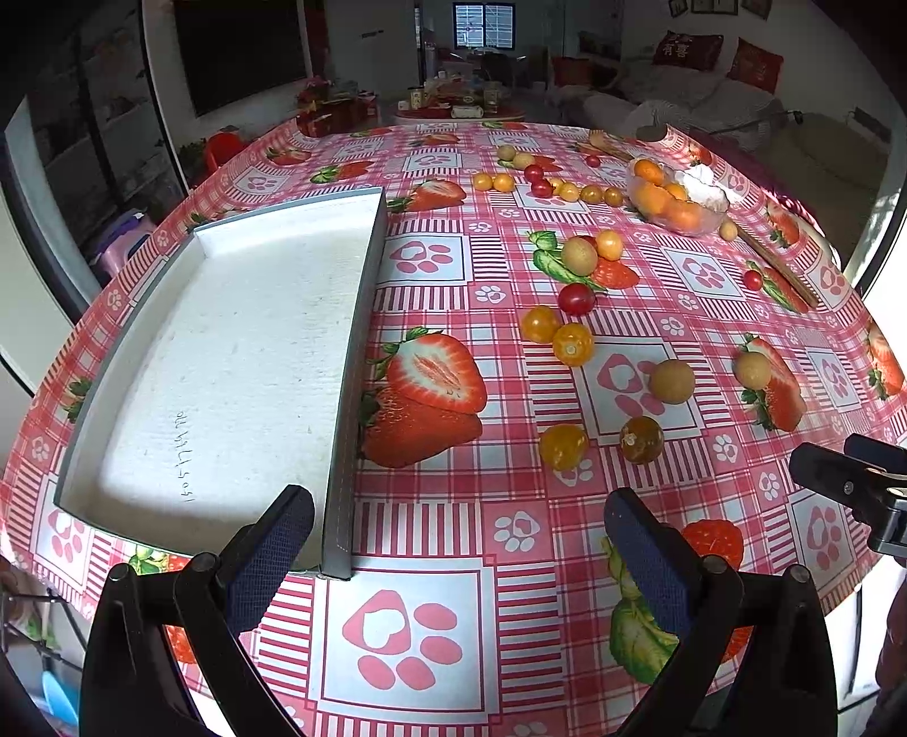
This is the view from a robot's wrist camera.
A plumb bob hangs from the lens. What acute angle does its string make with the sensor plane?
52°.
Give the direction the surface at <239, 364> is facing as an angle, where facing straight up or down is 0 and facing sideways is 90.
1°.
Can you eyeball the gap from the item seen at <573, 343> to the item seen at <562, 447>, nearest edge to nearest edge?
1.7 inches.
